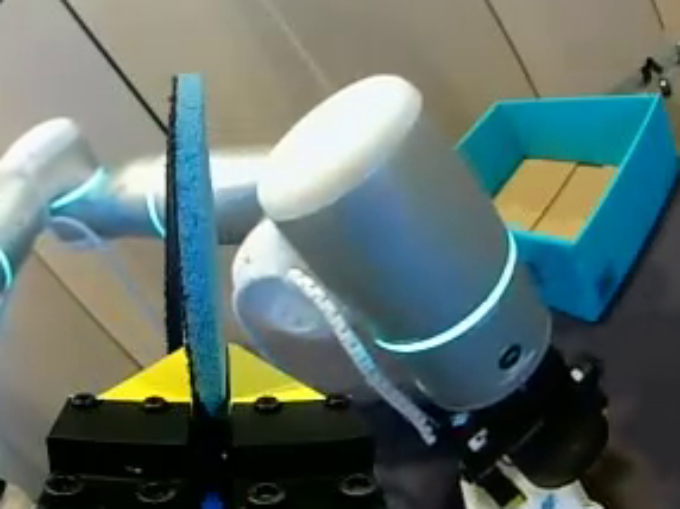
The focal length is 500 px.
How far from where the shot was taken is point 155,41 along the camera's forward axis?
4.951 feet

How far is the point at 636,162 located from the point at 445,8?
62.37 inches

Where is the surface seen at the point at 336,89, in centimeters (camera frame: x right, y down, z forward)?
(-0.1, -66.5, 196.5)

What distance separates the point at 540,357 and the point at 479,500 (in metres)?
0.233

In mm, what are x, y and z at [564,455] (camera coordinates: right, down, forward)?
(158, 139, 298)

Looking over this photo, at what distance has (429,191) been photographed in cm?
21.9

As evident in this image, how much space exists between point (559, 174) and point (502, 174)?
0.126 metres

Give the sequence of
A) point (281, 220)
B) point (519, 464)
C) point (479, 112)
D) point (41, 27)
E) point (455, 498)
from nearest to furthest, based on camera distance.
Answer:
point (281, 220)
point (519, 464)
point (455, 498)
point (41, 27)
point (479, 112)

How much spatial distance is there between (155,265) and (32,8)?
1.053 metres

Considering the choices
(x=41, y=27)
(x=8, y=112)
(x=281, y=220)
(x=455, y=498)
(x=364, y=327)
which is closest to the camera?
(x=281, y=220)

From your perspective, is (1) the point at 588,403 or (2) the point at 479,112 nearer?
(1) the point at 588,403

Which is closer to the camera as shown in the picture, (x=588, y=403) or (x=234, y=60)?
(x=588, y=403)

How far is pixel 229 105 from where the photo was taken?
1708 millimetres

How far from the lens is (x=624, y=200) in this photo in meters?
0.578

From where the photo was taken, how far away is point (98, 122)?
59.48 inches

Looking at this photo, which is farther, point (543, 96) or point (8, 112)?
point (543, 96)

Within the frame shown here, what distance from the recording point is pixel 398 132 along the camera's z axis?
0.208 metres

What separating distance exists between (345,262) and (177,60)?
62.91 inches

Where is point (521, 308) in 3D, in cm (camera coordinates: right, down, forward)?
(10.0, 3.2, 26.2)

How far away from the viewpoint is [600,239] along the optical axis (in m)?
0.563

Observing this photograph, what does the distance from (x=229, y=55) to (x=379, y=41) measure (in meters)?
0.628

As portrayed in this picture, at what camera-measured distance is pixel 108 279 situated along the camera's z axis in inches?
72.28

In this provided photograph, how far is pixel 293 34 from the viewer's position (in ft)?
6.012
